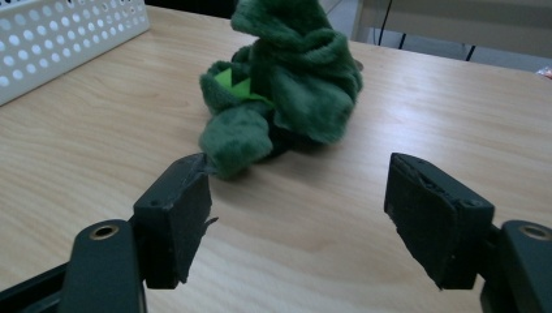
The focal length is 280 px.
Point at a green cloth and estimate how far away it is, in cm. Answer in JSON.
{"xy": [284, 90], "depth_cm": 21.0}
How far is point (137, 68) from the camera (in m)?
0.352
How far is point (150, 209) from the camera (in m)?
0.068
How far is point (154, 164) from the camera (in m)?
0.235
